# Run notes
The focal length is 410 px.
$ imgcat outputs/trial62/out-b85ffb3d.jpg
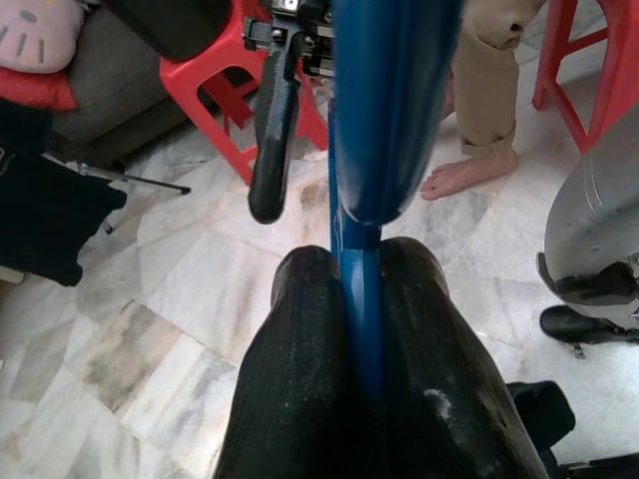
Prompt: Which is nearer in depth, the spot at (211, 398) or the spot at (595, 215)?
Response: The spot at (595, 215).

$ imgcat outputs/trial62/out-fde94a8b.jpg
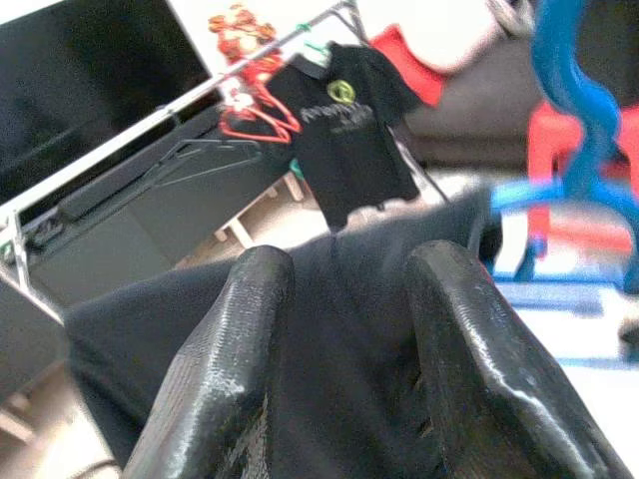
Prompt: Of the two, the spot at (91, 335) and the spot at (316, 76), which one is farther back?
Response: The spot at (316, 76).

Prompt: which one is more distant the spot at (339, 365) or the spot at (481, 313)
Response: The spot at (339, 365).

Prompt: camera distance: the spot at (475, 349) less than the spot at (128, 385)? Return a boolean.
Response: True

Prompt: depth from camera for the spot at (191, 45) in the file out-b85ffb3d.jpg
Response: 94.6cm.

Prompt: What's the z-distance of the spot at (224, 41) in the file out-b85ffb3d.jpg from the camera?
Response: 94.4cm.

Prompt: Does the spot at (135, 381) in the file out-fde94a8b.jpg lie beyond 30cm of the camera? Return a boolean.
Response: False

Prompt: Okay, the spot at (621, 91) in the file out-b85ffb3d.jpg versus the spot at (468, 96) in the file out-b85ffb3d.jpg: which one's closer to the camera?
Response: The spot at (621, 91) in the file out-b85ffb3d.jpg.

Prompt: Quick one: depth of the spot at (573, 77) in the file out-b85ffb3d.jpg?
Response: 92.8cm.

